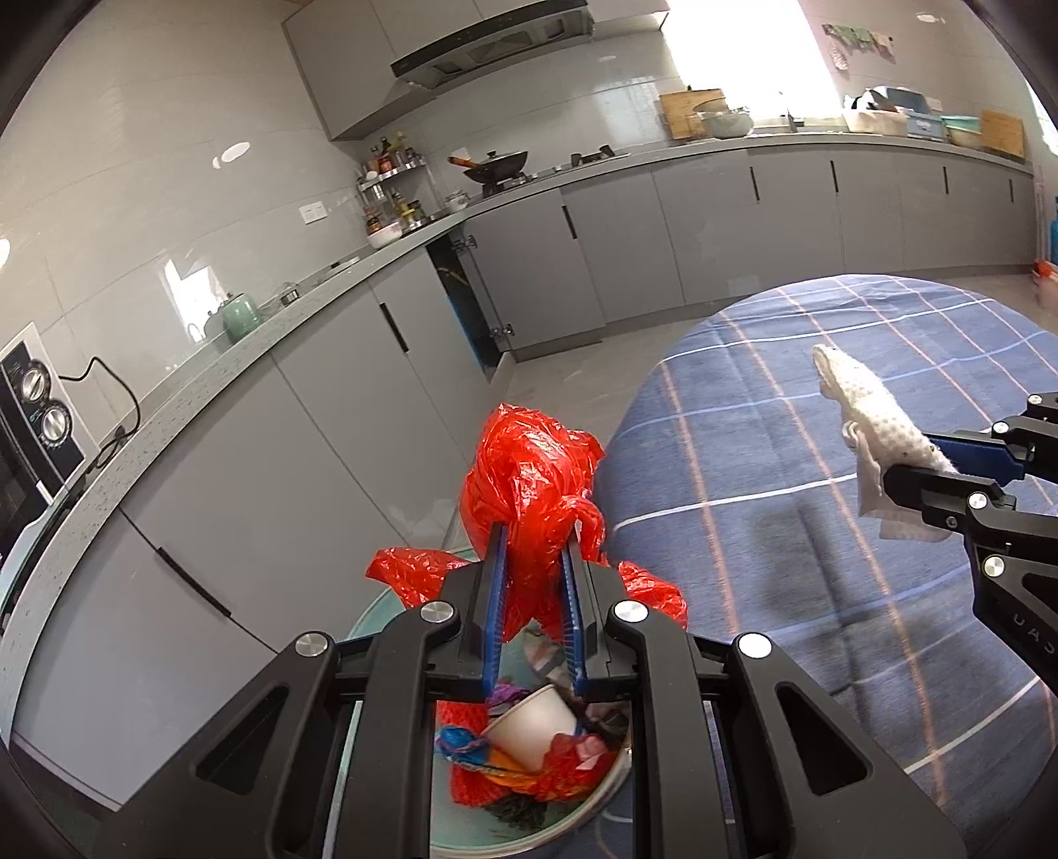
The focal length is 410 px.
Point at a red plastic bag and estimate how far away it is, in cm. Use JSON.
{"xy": [530, 475], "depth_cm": 11.7}
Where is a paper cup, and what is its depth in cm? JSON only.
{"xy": [527, 729], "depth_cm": 23.5}
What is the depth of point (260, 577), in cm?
51.5
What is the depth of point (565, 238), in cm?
155.5
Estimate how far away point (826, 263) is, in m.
1.385
